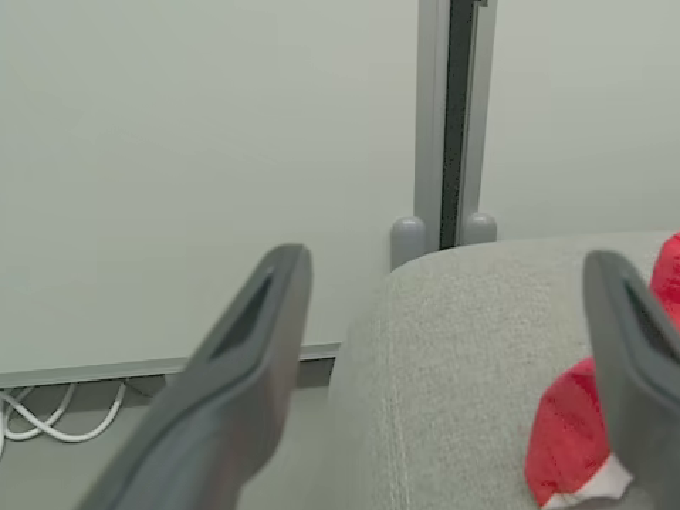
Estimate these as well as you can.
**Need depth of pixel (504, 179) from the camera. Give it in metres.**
I'd say 0.746 metres.

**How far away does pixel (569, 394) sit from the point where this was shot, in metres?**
0.256 metres from the camera.

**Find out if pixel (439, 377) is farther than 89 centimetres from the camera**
no

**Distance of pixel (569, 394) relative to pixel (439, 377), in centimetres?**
Just about 11.5 centimetres.

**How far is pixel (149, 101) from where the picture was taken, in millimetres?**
The camera is 682 millimetres from pixel (149, 101).

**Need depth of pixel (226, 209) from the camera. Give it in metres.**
Maybe 0.742 metres.

